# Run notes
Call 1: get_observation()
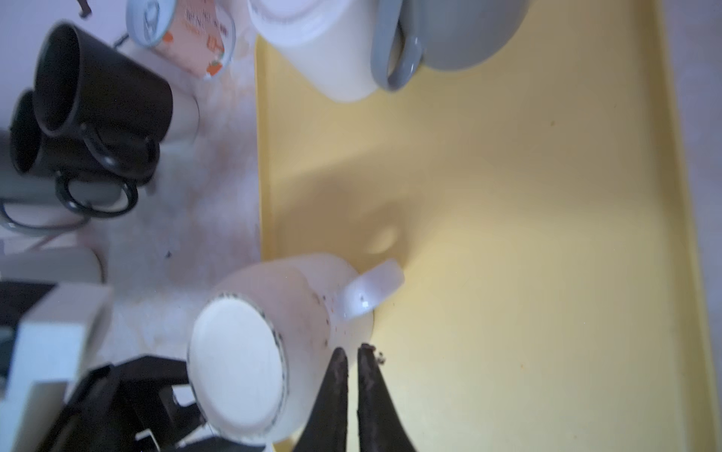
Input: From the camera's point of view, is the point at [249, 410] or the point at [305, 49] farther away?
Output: the point at [305, 49]
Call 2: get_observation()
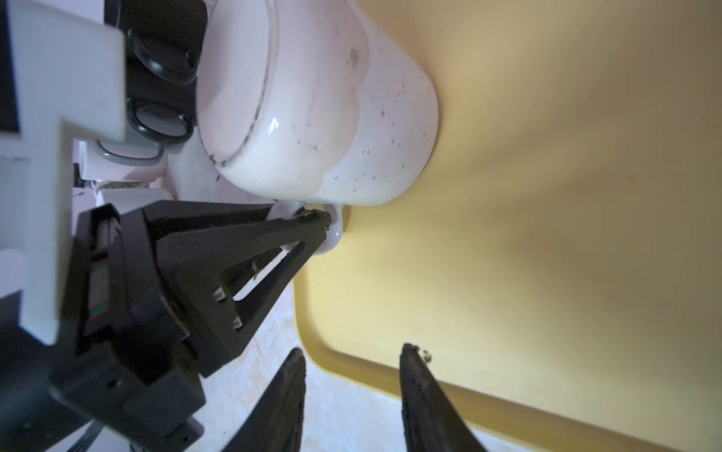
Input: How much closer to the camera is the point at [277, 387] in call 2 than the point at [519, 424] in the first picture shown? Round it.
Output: 0.08 m
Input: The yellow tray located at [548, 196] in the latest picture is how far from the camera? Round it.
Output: 0.11 m
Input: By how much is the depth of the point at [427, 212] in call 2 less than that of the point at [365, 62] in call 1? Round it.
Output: 0.02 m
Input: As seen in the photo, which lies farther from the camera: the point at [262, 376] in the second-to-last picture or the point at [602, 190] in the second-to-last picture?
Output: the point at [602, 190] in the second-to-last picture
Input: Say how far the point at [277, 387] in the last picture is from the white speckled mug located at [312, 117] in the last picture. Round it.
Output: 0.08 m
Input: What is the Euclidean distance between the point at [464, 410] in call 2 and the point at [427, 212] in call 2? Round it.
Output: 0.10 m
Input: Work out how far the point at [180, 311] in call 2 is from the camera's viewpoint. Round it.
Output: 0.10 m
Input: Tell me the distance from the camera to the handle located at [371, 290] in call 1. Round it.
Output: 0.14 m
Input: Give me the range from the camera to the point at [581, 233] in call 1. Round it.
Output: 0.15 m
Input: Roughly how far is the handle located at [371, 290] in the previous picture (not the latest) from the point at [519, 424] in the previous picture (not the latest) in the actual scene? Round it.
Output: 0.12 m
